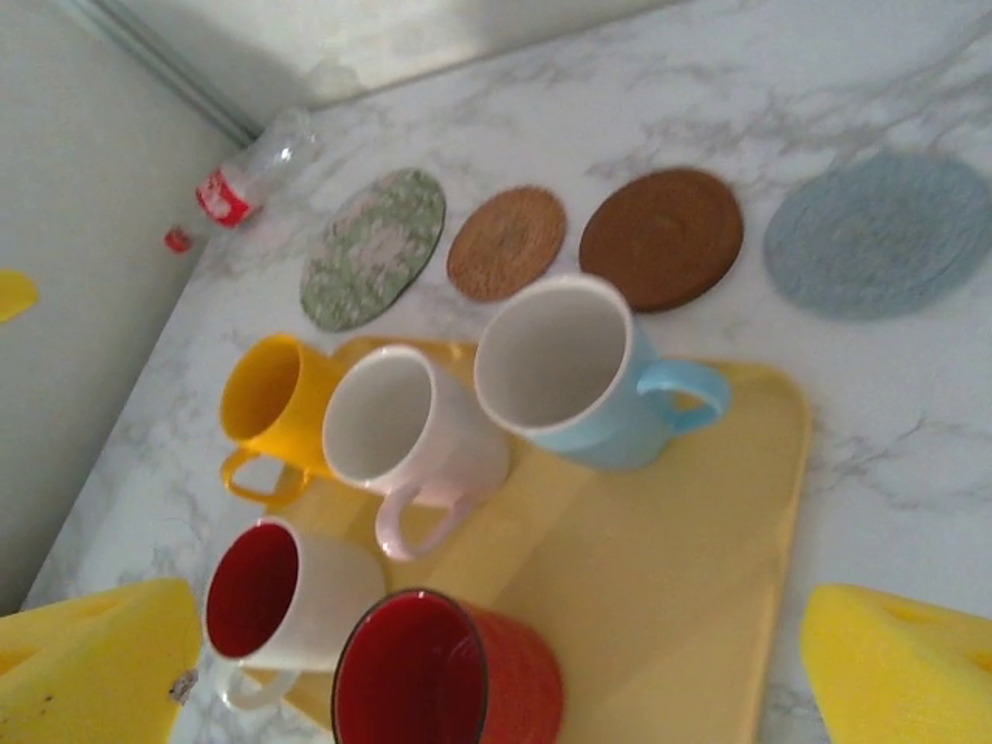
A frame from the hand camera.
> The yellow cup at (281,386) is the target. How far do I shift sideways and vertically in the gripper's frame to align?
Shift 16.2 cm to the left and 12.2 cm down.
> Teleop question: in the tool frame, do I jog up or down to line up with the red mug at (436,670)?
In gripper coordinates, the vertical direction toward the red mug at (436,670) is down.
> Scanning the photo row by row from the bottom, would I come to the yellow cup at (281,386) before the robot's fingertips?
No.
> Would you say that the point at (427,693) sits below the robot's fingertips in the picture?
Yes.
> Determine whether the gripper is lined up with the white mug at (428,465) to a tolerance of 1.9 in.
no
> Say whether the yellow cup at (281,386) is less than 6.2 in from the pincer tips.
no
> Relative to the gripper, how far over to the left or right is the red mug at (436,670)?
Looks like 3.6 cm to the left.
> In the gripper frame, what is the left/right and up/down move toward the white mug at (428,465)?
In the end effector's frame, pointing the fingers straight at the white mug at (428,465) calls for a shift of 3.8 cm to the left and 10.3 cm down.
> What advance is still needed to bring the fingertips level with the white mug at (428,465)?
20.0 cm ahead.
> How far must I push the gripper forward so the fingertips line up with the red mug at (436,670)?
That'd be 17.5 cm.
